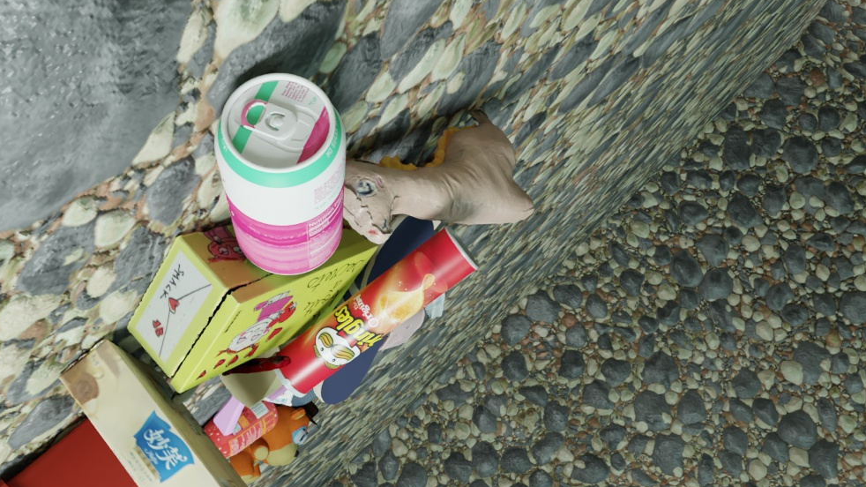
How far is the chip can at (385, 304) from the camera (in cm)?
77.8
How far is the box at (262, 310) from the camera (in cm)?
74.2
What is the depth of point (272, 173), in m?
0.551
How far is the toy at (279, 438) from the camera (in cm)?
131.6
